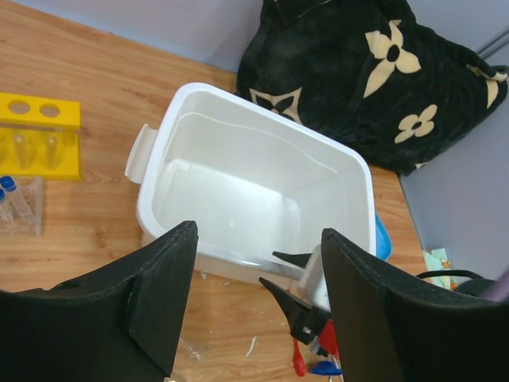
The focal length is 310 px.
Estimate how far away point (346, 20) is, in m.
0.534
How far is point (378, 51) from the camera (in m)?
0.574
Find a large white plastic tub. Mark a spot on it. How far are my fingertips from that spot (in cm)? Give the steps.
Where the fingertips would meet: at (257, 232), depth ≈ 14.9 cm
Large white plastic tub: at (262, 182), depth ≈ 61.8 cm
Ahead = object depth - fingertip depth = 61.8 - 14.9 = 46.9 cm
Right of the fingertips ≈ 0.8 cm
Down from the fingertips ≈ -4.1 cm
Straight-line distance = √(ahead² + right² + down²) = √(46.9² + 0.8² + (-4.1)²) = 47.1 cm
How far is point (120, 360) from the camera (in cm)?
7.4
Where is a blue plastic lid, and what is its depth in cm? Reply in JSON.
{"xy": [8, 183], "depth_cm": 35.4}
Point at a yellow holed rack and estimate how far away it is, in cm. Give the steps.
Location: (40, 127)
Opposite edges: (40, 98), (40, 175)
Apparent size = 175 - 98 = 77 px
Physical size ≈ 10.9 cm
Depth = focal length × physical size / apparent size = 310 × 10.9 / 77 = 43.9 cm
